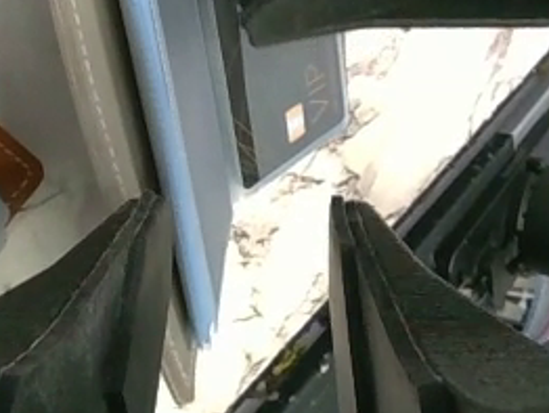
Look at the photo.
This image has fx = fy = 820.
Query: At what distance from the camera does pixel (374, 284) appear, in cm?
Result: about 10.3 cm
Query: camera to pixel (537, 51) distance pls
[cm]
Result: about 47.7 cm
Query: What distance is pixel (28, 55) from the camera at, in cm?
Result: about 18.5 cm
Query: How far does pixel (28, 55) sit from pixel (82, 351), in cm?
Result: about 11.2 cm
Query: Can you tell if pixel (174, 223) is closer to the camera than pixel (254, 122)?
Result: yes
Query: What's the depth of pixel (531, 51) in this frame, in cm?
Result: about 47.0 cm
